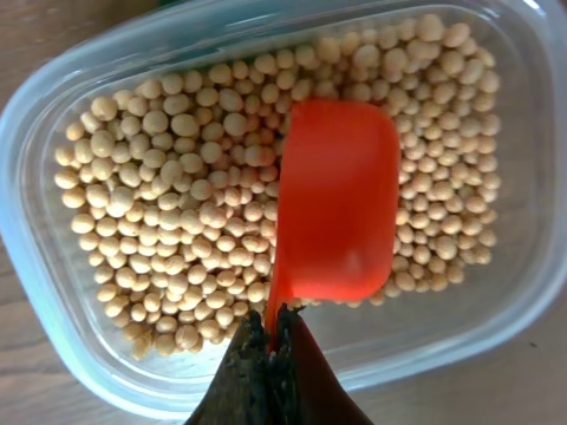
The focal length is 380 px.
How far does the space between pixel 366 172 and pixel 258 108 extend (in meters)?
0.038

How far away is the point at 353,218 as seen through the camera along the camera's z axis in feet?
0.341

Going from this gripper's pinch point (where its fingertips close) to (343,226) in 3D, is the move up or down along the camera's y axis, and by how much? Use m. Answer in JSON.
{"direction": "up", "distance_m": 0.031}

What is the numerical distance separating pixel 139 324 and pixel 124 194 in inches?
1.86

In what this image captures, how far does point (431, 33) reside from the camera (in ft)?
0.371

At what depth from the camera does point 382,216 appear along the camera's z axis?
0.350 feet

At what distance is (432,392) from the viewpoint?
0.228 meters

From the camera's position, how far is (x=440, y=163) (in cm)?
13.2

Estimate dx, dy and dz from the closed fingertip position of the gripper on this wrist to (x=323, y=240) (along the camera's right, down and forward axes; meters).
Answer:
(0.017, -0.027, 0.009)

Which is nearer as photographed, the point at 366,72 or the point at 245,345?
the point at 245,345

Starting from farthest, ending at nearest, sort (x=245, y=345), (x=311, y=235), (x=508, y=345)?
(x=508, y=345), (x=311, y=235), (x=245, y=345)

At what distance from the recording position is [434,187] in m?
0.134

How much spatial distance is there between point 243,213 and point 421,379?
0.541 feet

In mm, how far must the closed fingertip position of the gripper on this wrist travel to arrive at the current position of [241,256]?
39

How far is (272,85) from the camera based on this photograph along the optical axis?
115 millimetres

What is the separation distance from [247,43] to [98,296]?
9.0cm

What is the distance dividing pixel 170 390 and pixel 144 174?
0.072 m

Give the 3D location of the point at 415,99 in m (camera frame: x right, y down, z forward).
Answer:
(0.041, -0.036, 0.123)

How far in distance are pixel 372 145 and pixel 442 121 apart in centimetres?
3.5

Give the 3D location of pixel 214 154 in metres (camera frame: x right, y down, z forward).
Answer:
(-0.021, -0.018, 0.115)

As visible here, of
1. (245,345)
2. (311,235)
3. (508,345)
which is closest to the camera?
(245,345)

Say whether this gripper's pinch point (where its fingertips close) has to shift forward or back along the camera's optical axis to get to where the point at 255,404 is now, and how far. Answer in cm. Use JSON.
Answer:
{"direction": "back", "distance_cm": 3.2}

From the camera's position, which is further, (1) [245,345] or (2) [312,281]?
(2) [312,281]

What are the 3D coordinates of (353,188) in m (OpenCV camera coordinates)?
(0.019, -0.007, 0.104)

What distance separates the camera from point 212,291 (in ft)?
0.430

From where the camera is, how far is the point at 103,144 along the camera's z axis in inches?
4.16

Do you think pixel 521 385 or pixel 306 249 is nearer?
pixel 306 249
